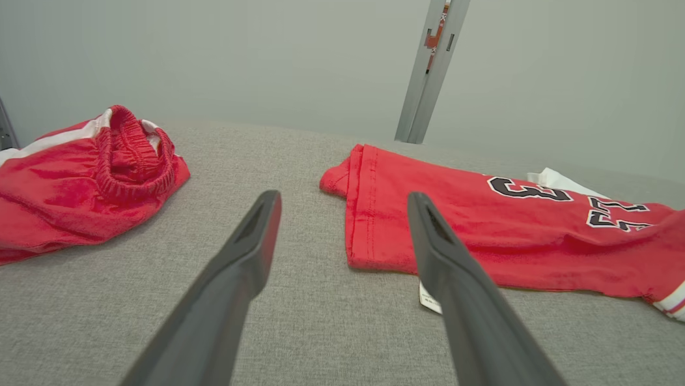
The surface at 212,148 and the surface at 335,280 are 23.1 cm apart.
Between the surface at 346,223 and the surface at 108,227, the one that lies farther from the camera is the surface at 346,223.
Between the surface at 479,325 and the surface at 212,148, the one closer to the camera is the surface at 479,325.
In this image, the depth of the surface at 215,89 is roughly 71.4 cm.
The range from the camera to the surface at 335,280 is 24.2 cm.
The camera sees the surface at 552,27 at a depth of 66.4 cm.
